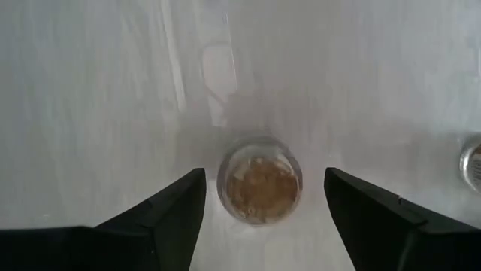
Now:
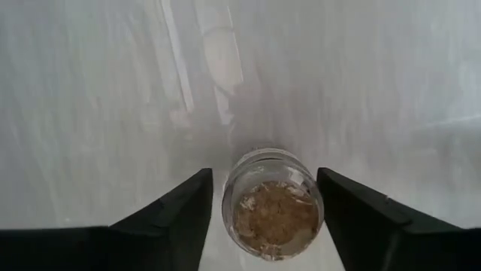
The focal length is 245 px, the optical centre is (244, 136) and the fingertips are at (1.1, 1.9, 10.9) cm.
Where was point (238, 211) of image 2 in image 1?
[231, 181]
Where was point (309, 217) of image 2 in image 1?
[289, 187]
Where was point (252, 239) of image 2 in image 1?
[241, 204]
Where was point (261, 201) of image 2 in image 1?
[250, 172]
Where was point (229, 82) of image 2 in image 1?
[223, 92]
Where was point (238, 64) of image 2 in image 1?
[233, 73]
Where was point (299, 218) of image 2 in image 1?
[281, 188]
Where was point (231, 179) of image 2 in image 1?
[226, 157]
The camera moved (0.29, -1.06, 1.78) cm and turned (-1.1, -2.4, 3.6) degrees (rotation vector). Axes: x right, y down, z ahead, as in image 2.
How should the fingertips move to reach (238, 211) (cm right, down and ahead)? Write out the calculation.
Match in image 1: (231, 181)
Lens distortion: small
Without the rotation = (231, 181) rotated by (1.1, 2.4, -3.6) degrees = (244, 177)
Shift in y = 177 − 211 = -34 px
Pixels from centre = 177 − 136 = 41 px
Depth = (focal length × move down − pixels from centre × move ahead) / shift = (245 × (-1.06) − 41 × 1.78) / (-34) = (-259.7 − 72.98) / (-34) = -332.68 / (-34) = 9.8 cm
Right of the camera = (x − centre x) × depth / focal length = (238 − 244) × 9.8 / 245 = -0.2 cm
Down from the camera = (y − centre y) × depth / focal length = (211 − 136) × 9.8 / 245 = 3.0 cm
From the fingertips = (right, down, depth) − fingertips = (-0.2, 3.0, 9.8) − (1.1, 1.9, 10.9) = (-1.3, 1.1, -1.1) cm
If I closed now, would that point be between the fingertips? yes
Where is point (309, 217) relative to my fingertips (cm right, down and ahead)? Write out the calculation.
Match in image 1: (289, 187)
Lens distortion: small
Without the rotation = (289, 187) rotated by (1.1, 2.4, -3.6) degrees = (302, 179)
Shift in y = 179 − 217 = -38 px
Pixels from centre = 179 − 136 = 43 px
Depth = (focal length × move down − pixels from centre × move ahead) / shift = (245 × (-1.06) − 43 × 1.78) / (-38) = (-259.7 − 76.54) / (-38) = -336.24 / (-38) = 8.8 cm
Right of the camera = (x − centre x) × depth / focal length = (309 − 244) × 8.8 / 245 = 2.3 cm
Down from the camera = (y − centre y) × depth / focal length = (217 − 136) × 8.8 / 245 = 2.9 cm
From the fingertips = (right, down, depth) − fingertips = (2.3, 2.9, 8.8) − (1.1, 1.9, 10.9) = (1.2, 1.0, -2.1) cm
If I closed now, would that point be between the fingertips? yes
